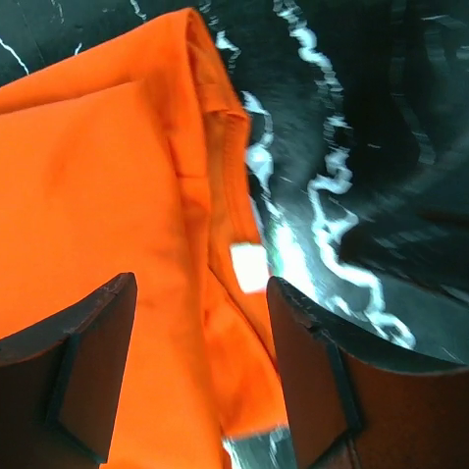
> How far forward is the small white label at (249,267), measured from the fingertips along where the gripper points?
Roughly 0.04 meters.
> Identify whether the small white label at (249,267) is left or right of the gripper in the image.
I'd say right.
